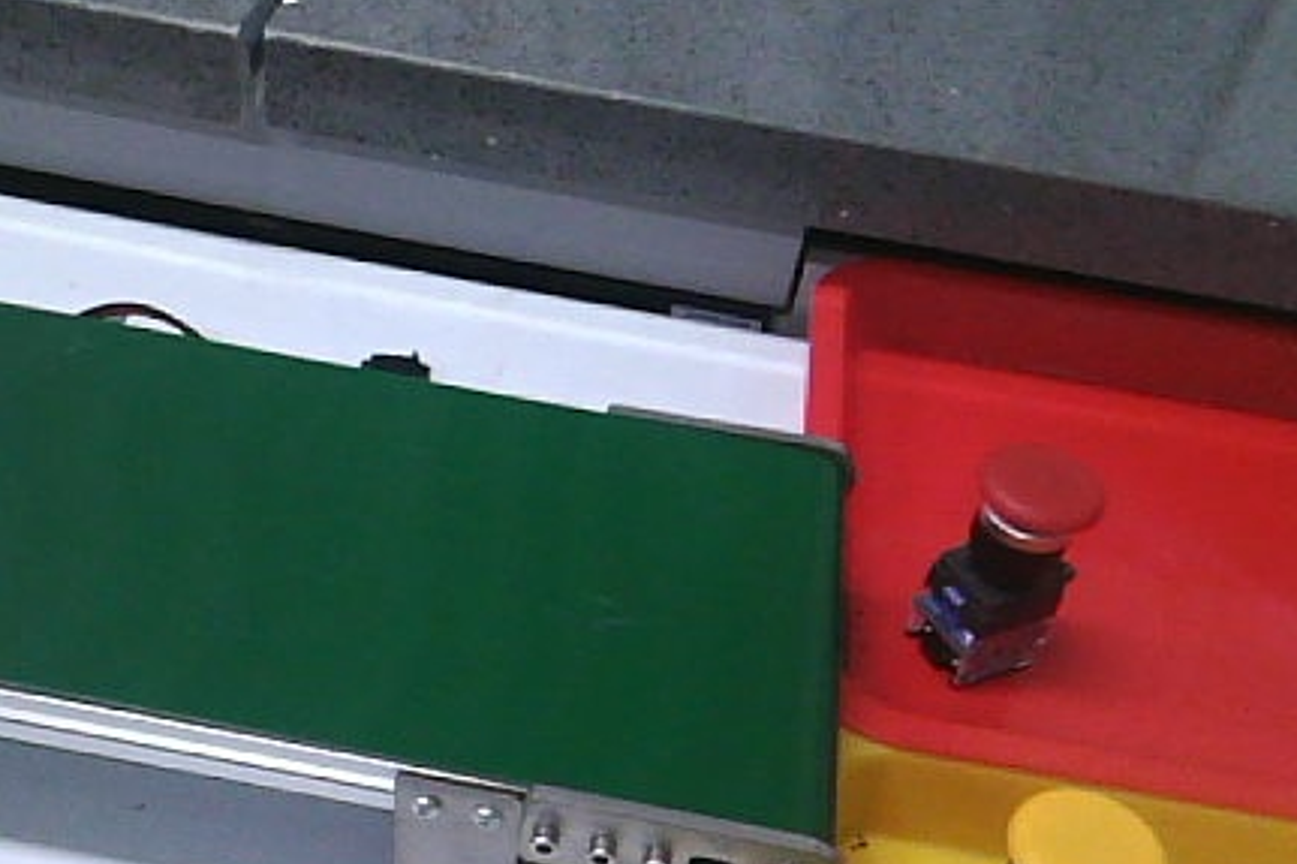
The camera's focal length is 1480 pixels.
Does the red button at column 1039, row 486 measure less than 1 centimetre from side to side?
no
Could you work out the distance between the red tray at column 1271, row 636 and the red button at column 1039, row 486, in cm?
roughly 14 centimetres
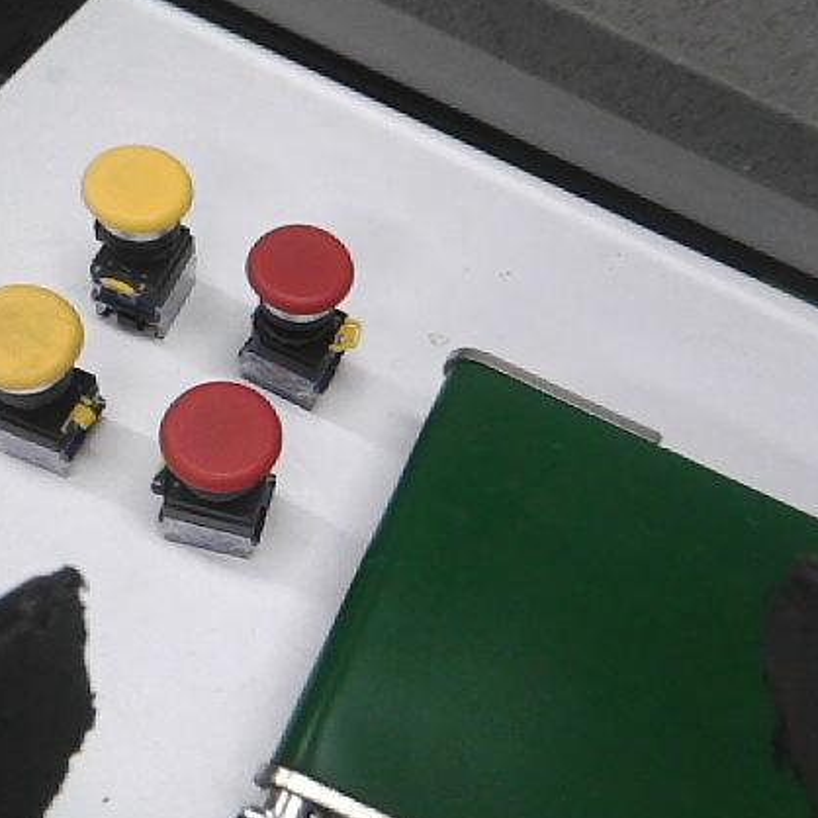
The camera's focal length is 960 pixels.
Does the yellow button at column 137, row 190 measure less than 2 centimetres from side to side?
no
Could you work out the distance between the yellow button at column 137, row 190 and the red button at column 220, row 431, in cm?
roughly 10 centimetres
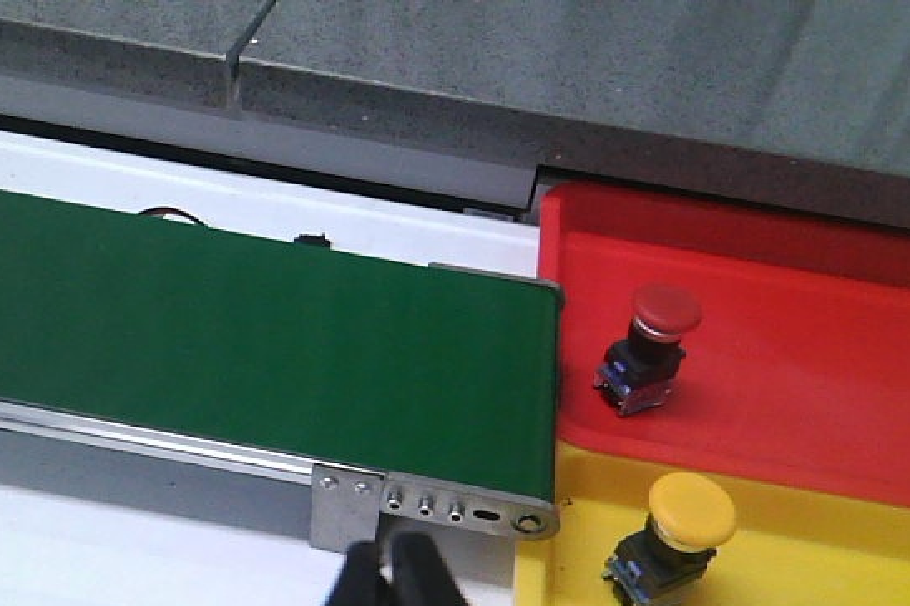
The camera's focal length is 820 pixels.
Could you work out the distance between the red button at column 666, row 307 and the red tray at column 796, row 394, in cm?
roughly 14 centimetres
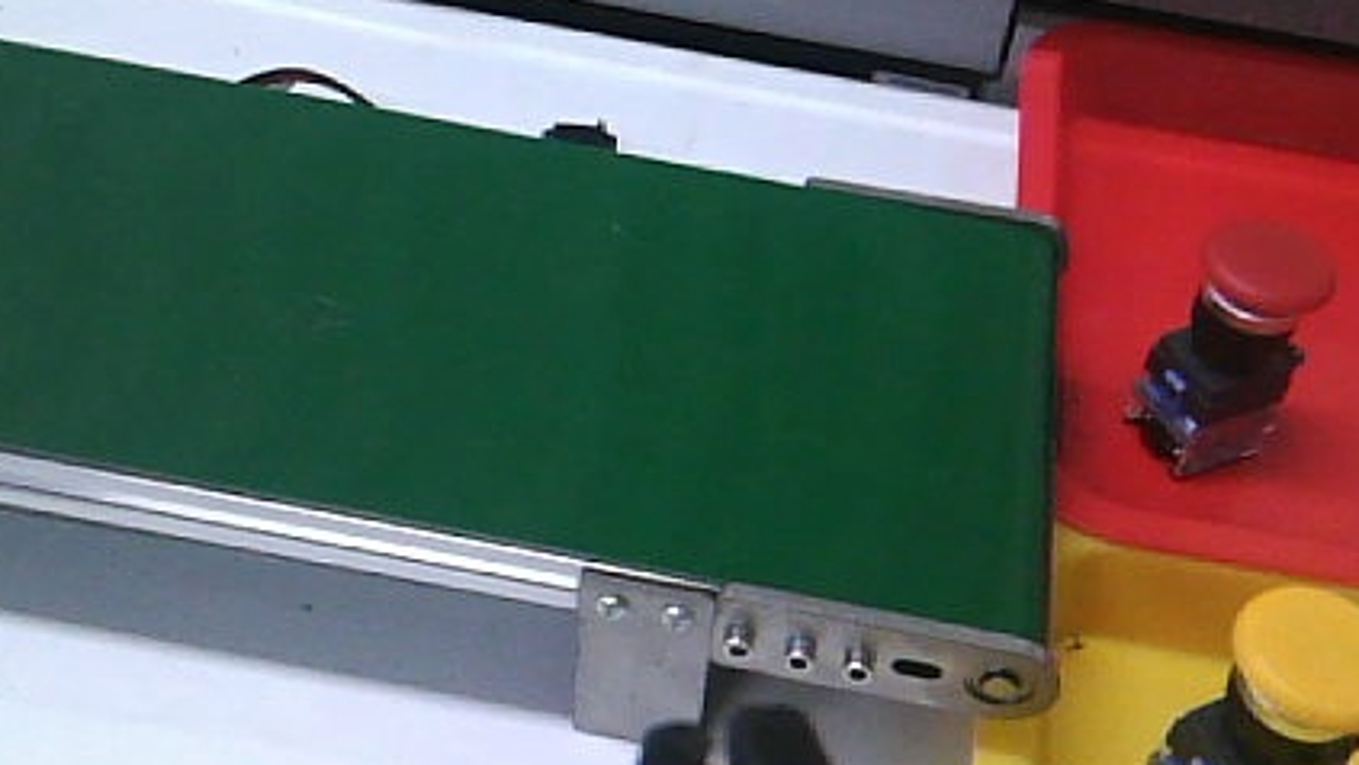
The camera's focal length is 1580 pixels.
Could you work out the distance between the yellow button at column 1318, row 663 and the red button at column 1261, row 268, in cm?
roughly 13 centimetres
